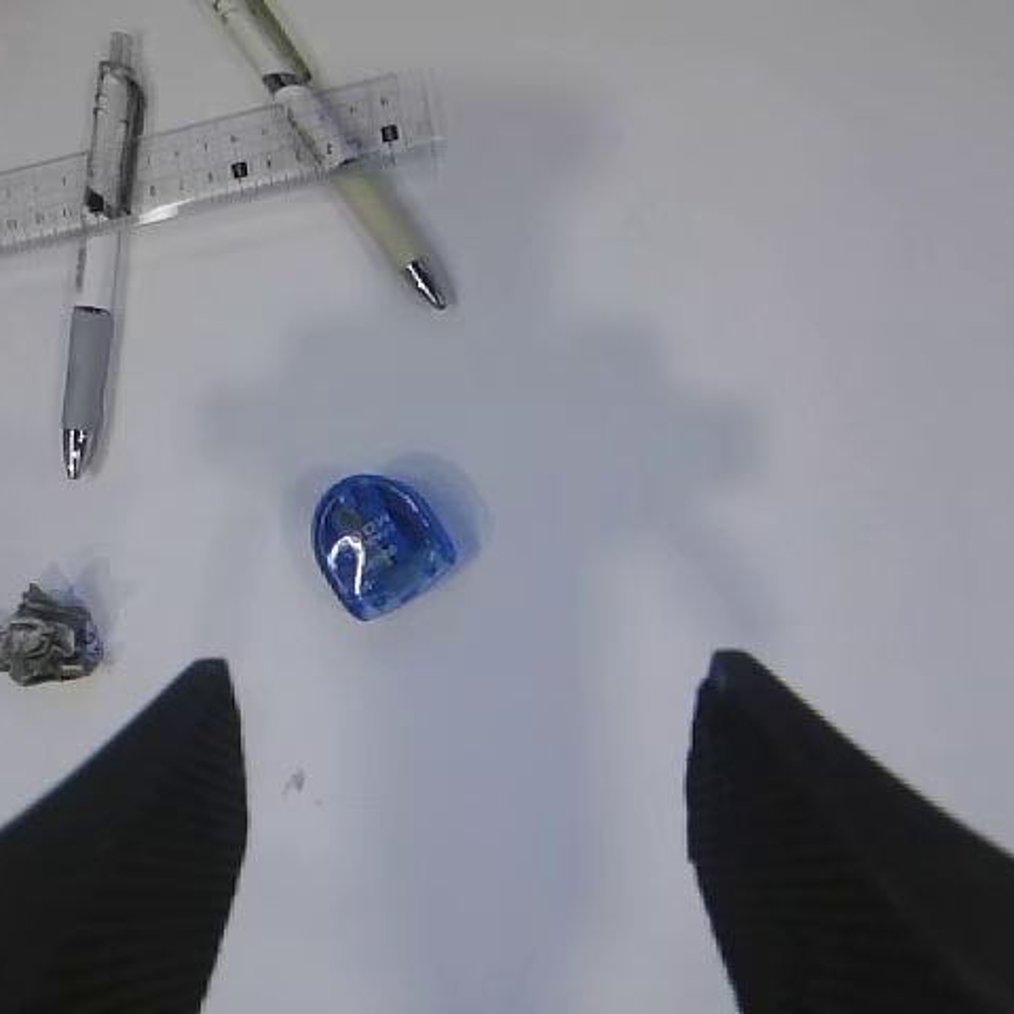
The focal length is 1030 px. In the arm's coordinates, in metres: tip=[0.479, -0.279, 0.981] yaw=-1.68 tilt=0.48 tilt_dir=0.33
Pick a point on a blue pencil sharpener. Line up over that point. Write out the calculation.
Blue pencil sharpener: pixel (383, 548)
Spot straight below the gripper: (582, 554)
Offset right in the picture: about -0.057 m
Offset up in the picture: about 0.002 m
Picture right, in the arm's axes = (cos(yaw), sin(yaw)) = (cos(-1.68), sin(-1.68)) = (-0.109, -0.994)
Picture up, in the arm's axes = (-sin(yaw), cos(yaw)) = (0.994, -0.109)
Move = offset right * picture right + offset up * picture up = -0.057 * (-0.109, -0.994) + 0.002 * (0.994, -0.109) = (0.008, 0.056) m
Target = tip + move = (0.479, -0.279) + (0.008, 0.056) = (0.487, -0.223) m
Distance to move = sqrt(0.008^2 + 0.056^2) = 0.057 m
Lined up already (within 0.02 m)? 0.057 >= 0.02, so no
